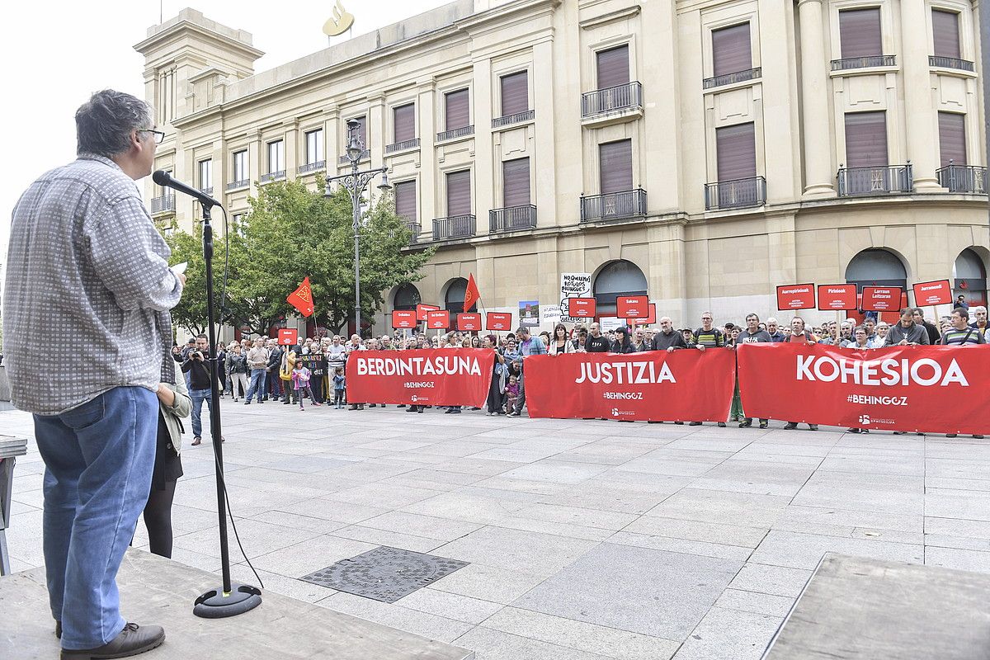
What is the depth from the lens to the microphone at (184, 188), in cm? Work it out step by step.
Edge pixels: (153, 173), (219, 206)
Actual size parallel to the image plane ≈ 31.1 cm
Size in pixels = √((219 - 153)² + (206 - 173)²) = 74 px
Focal length ≈ 670 px
Distance = focal length × actual size / size in pixels = 670 × 31.1 / 74 = 281.6 cm
